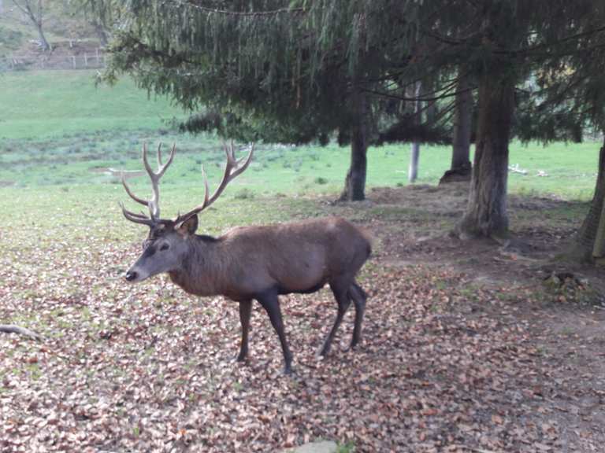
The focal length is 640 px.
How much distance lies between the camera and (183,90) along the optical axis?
29.5 ft

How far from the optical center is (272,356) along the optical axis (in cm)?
636

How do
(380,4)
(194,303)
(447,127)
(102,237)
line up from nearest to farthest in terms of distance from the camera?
1. (380,4)
2. (194,303)
3. (102,237)
4. (447,127)

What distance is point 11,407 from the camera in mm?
4980

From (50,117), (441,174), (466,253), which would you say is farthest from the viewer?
(50,117)

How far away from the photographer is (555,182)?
68.3 ft

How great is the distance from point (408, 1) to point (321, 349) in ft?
11.7

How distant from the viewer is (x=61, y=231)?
41.2 feet

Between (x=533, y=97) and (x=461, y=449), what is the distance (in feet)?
25.6

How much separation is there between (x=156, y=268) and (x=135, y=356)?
1.19 meters

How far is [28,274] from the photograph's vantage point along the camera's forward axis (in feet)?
29.0

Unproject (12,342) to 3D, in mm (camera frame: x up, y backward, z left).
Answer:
(-1130, -6238, 2815)

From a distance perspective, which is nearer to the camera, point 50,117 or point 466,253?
point 466,253

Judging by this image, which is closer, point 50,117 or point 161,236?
point 161,236

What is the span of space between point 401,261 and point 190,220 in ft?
15.1

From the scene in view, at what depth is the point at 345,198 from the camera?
15070mm

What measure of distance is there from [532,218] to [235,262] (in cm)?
844

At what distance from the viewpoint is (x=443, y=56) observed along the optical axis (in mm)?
7605

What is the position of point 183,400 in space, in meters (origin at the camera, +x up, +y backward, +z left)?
(-1.47, -5.40, 1.00)

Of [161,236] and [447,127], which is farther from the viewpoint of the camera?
[447,127]

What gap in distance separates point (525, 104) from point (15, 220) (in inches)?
426

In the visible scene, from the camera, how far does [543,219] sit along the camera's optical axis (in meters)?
12.4

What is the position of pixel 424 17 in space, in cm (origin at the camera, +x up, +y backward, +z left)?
(220, -675, -129)
